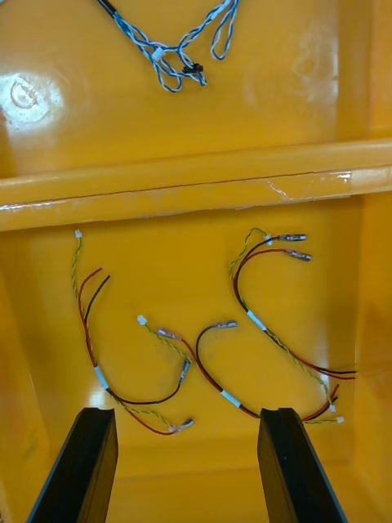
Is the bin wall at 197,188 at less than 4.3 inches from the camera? no
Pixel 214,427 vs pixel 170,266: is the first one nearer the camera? no
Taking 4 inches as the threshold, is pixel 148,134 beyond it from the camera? yes
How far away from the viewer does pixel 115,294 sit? 10.8 inches
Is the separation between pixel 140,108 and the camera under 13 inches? yes
